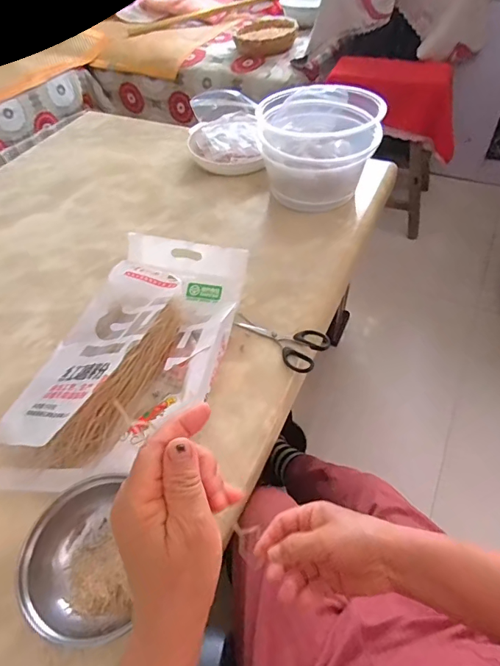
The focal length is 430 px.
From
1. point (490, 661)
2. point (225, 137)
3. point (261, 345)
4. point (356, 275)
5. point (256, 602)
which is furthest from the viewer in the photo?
point (356, 275)

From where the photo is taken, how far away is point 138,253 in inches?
27.75

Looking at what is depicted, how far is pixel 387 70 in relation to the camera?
4.352 ft

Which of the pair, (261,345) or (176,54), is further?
(176,54)

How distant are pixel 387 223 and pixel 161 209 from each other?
94.1cm

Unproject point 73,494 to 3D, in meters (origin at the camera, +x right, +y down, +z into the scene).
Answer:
(-0.194, 0.177, 0.470)

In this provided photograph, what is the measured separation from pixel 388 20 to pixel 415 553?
1490 millimetres

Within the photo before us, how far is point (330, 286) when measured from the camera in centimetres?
74.1

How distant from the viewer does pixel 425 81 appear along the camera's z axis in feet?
4.239

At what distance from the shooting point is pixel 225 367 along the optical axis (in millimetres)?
628

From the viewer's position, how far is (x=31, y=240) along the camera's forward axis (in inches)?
32.17

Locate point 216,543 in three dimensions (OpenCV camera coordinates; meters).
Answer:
(-0.019, 0.117, 0.238)

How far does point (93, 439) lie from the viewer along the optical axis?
526 mm

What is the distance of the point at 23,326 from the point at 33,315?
2.4cm

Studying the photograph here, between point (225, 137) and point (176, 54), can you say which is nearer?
point (225, 137)

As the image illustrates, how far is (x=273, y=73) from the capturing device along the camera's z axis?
1505 mm

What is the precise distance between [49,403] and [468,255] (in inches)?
55.97

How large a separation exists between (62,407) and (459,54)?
150.2cm

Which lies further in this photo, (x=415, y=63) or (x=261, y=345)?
(x=415, y=63)

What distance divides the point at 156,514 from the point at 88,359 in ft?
1.296

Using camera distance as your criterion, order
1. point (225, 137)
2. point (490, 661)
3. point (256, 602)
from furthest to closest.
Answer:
point (225, 137) → point (256, 602) → point (490, 661)

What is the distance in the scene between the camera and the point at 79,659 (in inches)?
16.35

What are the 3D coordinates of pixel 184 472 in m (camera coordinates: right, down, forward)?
(-0.037, 0.079, 0.242)
